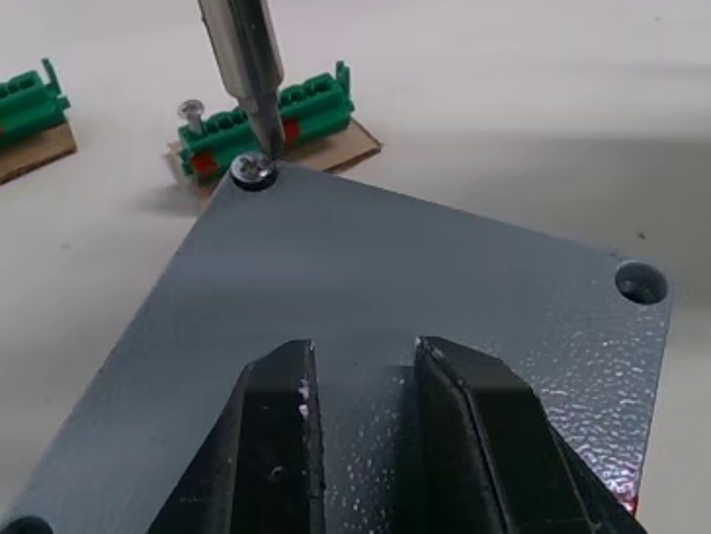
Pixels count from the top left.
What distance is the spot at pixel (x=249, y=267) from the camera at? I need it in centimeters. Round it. 12 cm
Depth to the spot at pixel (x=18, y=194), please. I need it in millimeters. 204 mm
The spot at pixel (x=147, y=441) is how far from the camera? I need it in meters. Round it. 0.10 m
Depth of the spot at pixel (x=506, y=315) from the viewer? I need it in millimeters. 112 mm
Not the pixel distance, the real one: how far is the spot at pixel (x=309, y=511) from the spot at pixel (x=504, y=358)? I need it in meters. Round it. 0.05 m
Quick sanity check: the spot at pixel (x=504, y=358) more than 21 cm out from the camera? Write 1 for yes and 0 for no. 0
